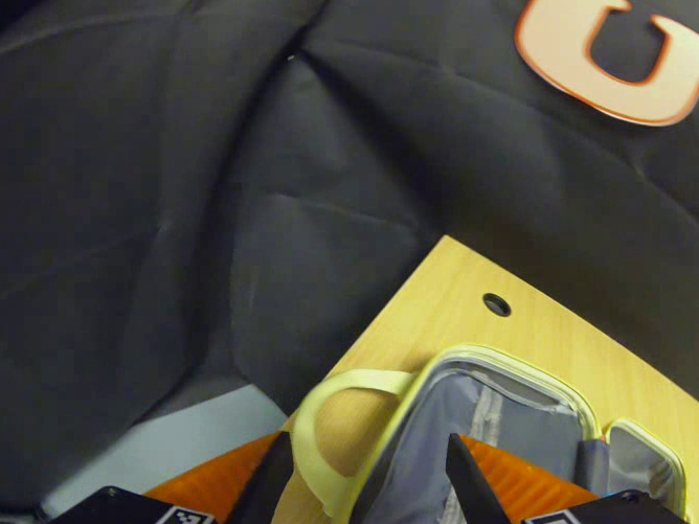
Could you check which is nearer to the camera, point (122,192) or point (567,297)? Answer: point (122,192)
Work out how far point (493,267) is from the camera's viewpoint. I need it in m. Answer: 0.635 metres
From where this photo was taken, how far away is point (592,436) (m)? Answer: 0.250 metres
